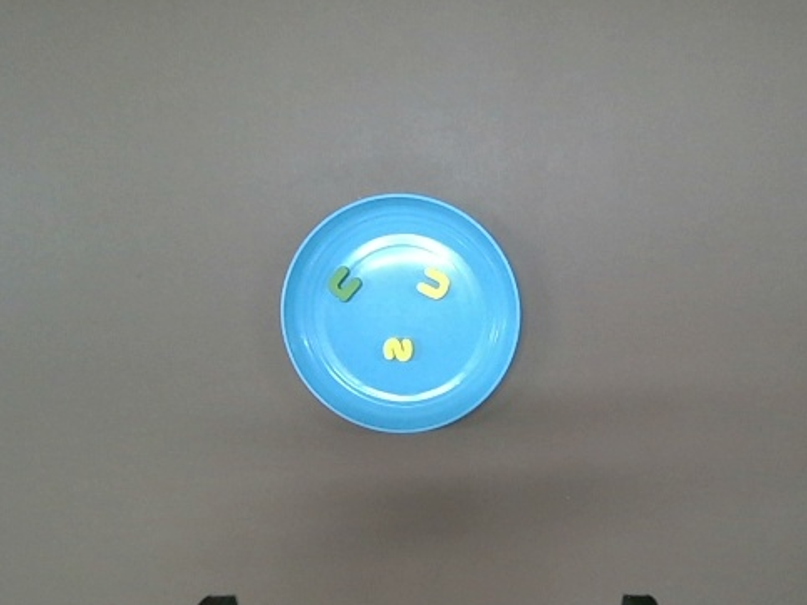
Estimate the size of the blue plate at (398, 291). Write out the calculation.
Physical span ≈ 19.7 cm
Edge pixels: (400, 194), (400, 432)
Span in pixels = 432 − 194 = 238 px
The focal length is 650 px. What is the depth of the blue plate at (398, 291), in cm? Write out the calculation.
Distance = focal length × physical span ÷ span in pixels = 650 × 19.7 ÷ 238 = 53.8 cm
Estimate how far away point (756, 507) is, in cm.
58.7
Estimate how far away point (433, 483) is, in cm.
58.0
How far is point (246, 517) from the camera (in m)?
0.58
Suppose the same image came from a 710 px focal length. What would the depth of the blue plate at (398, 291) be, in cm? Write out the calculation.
Distance = focal length × physical span ÷ span in pixels = 710 × 19.7 ÷ 238 = 58.8 cm
